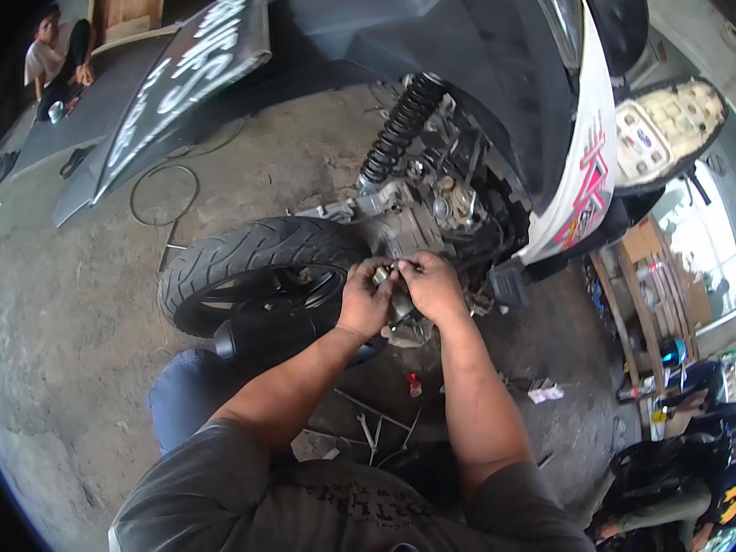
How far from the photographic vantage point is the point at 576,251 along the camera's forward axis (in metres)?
0.746

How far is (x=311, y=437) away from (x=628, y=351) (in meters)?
1.988

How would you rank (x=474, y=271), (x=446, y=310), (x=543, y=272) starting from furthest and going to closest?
(x=543, y=272) > (x=474, y=271) > (x=446, y=310)

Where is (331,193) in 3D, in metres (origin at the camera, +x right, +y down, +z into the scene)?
(-0.146, -0.326, 1.084)

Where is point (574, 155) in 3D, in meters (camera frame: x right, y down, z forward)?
(0.182, -0.110, 0.186)

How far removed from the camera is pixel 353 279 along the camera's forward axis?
0.434 meters

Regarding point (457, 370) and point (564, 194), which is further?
point (457, 370)

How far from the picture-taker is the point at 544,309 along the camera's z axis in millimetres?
1284

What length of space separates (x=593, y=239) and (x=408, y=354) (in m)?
0.749

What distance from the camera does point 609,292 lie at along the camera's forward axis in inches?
55.53

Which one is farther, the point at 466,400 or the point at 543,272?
the point at 543,272

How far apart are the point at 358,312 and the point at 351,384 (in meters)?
0.489

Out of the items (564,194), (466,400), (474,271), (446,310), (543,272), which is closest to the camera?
(564,194)

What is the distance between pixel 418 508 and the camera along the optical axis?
25.2cm

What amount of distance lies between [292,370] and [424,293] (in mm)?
208

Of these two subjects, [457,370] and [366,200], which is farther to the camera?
[366,200]

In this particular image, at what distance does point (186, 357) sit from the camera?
337 mm

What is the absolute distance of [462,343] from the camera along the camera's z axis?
0.355 meters

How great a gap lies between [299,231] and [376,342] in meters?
0.302

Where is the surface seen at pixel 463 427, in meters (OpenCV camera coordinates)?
(0.122, 0.200, 0.320)

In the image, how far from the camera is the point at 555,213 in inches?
11.01

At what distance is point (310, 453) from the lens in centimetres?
69.5

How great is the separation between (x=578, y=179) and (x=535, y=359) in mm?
1221
